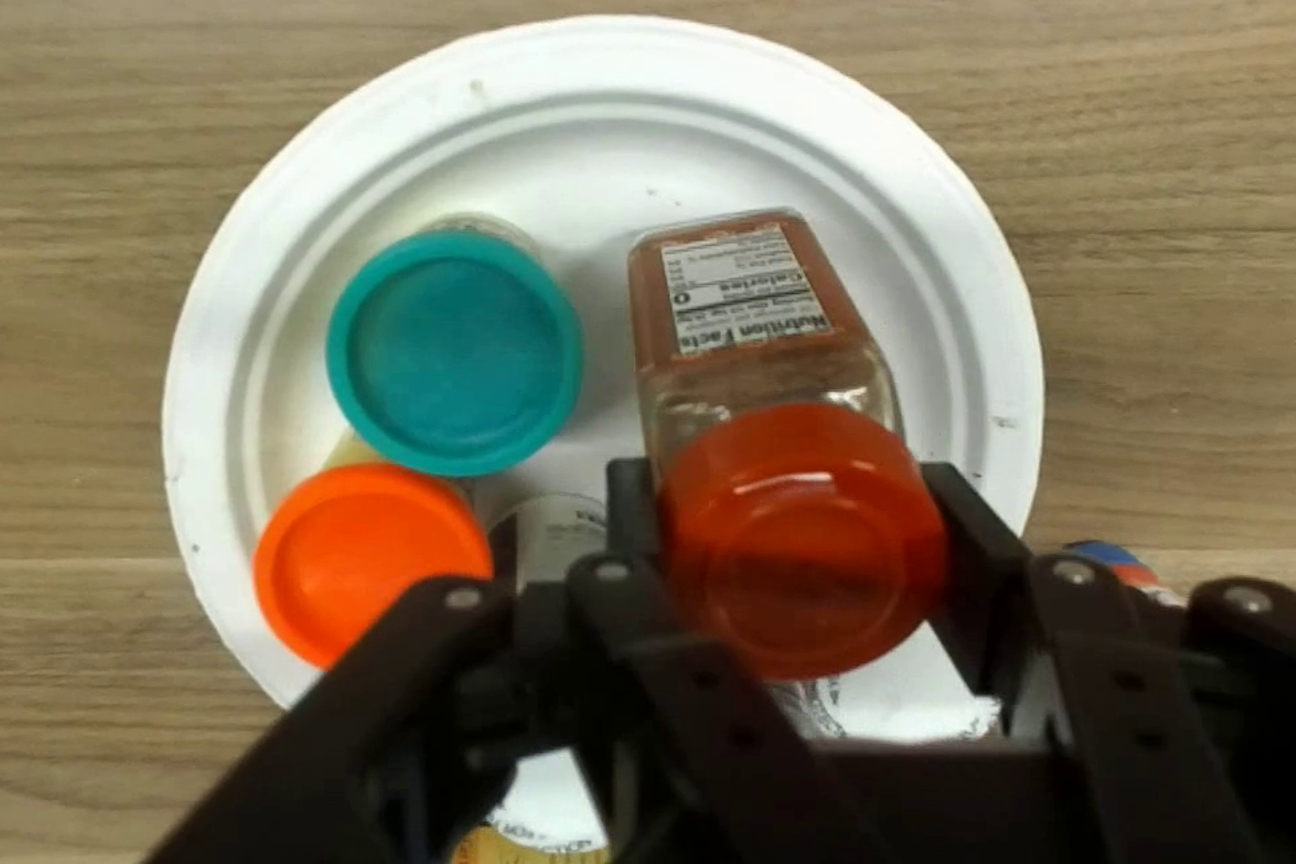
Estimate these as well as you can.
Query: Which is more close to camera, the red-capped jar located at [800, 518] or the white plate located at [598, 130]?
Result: The red-capped jar
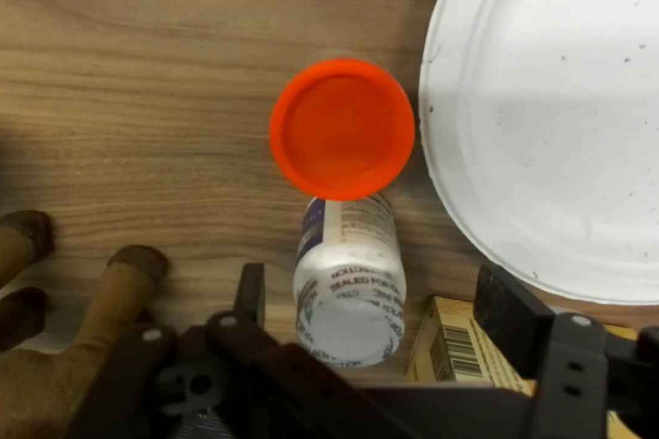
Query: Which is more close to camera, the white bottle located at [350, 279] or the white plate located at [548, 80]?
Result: The white bottle
